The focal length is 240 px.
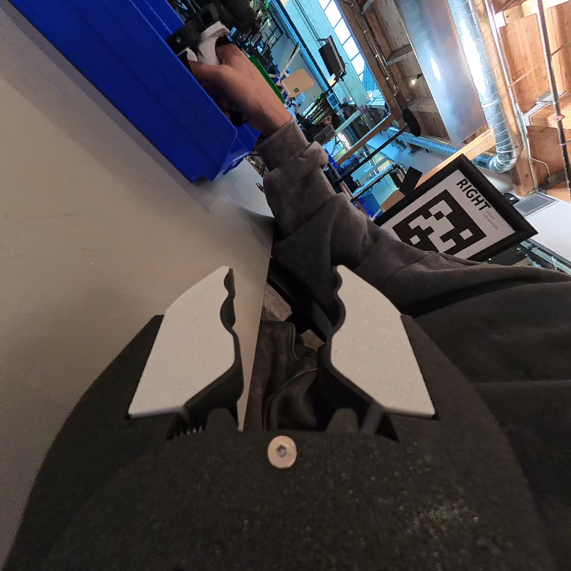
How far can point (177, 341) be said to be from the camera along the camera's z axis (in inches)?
3.13

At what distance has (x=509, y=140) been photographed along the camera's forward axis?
3.129 m

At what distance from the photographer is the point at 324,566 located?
0.036 m

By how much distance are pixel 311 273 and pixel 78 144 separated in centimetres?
33.8

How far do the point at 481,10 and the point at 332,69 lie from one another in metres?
1.883

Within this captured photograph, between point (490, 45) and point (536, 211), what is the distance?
91.74 inches

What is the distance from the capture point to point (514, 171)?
3699mm

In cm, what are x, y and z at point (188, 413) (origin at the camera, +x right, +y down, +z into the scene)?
(-2.5, 3.3, 6.2)

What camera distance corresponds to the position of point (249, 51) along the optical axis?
2.915m

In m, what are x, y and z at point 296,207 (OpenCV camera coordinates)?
(0.018, -0.133, 0.406)

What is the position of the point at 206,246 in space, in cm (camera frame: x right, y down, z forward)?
(-9.8, -4.9, 29.7)

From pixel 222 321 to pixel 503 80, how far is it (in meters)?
4.480

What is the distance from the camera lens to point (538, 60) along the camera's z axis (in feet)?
9.223

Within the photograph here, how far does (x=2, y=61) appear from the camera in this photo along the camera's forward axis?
209mm

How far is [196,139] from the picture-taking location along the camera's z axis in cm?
30.9

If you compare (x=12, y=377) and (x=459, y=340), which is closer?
(x=12, y=377)

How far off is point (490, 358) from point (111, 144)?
18.89 inches

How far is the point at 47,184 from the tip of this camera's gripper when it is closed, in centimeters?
19.7

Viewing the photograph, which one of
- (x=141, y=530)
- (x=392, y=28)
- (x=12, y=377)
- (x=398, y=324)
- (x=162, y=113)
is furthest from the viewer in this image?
(x=392, y=28)

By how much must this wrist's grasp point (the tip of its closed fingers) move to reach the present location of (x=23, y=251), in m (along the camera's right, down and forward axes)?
(-0.161, -0.011, 0.005)

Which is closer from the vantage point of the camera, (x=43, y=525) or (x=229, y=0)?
(x=43, y=525)

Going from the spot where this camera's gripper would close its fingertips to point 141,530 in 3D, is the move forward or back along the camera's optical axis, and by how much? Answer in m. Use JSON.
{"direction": "back", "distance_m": 0.104}

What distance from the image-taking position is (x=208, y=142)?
30.9 centimetres

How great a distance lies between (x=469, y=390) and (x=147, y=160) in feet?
1.208

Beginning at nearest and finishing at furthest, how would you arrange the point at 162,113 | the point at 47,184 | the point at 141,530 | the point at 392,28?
the point at 141,530
the point at 47,184
the point at 162,113
the point at 392,28

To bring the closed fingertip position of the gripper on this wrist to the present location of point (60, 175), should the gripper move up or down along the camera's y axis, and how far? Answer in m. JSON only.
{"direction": "up", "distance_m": 0.081}

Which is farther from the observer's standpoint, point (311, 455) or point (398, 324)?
point (398, 324)
